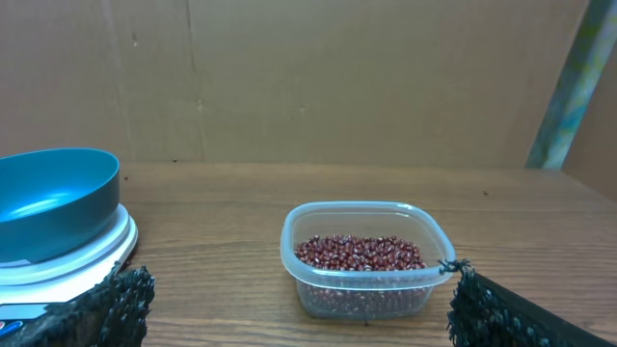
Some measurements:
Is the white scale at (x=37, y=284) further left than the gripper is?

Yes.

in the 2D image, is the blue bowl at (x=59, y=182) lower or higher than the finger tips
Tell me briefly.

The blue bowl at (x=59, y=182) is higher in the 2D image.

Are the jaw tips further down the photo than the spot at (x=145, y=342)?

No.

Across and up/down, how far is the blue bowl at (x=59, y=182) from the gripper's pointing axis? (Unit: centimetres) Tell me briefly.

Move the gripper 31.6 cm left and 10.6 cm down.

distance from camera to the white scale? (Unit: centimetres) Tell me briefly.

Roughly 29.7 cm.

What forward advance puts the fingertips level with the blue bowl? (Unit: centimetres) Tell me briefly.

I'd say 28.0 cm.

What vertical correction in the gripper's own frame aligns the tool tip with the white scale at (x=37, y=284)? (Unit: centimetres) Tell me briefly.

Shift 15.1 cm down.

